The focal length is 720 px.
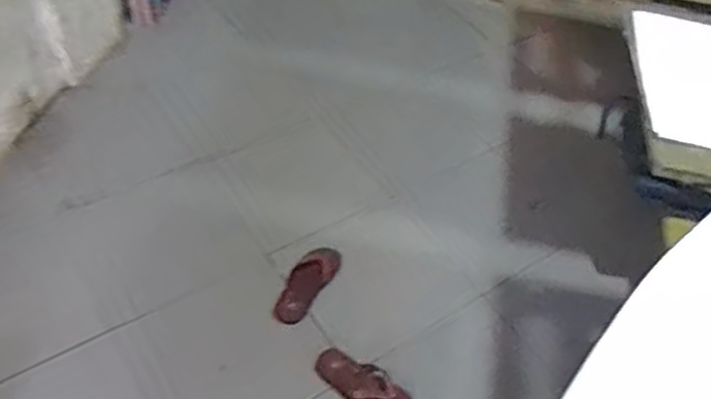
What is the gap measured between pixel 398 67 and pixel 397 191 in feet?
1.757

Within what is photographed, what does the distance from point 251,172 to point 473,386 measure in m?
0.878

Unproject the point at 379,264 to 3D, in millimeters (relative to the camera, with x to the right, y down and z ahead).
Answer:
(68, 166, 1893)

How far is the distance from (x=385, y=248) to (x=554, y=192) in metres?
0.508

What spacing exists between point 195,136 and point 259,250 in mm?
417

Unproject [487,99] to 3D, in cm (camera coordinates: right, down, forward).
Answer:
(44.1, -33.1, 232.9)

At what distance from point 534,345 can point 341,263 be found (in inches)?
20.60

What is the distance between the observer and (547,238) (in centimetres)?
193.9

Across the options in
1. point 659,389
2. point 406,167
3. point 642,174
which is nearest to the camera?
point 659,389

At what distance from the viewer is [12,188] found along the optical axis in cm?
196.2

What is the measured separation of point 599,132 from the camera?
1.999 metres

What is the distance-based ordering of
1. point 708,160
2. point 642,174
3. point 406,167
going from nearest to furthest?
point 708,160 < point 642,174 < point 406,167

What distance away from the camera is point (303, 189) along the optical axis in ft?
6.936

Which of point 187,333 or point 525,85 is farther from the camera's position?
point 525,85

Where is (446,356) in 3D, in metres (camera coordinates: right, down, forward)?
(0.221, 0.368, 1.727)

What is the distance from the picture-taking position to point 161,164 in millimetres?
2099

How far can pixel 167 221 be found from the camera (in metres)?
2.037

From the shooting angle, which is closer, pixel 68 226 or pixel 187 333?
pixel 187 333

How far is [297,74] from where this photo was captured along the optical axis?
2.336 metres

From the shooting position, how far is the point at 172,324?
1.752m

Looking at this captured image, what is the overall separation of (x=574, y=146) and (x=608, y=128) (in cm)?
11.4

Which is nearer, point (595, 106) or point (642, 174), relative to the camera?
point (642, 174)

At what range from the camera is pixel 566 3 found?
2.723m
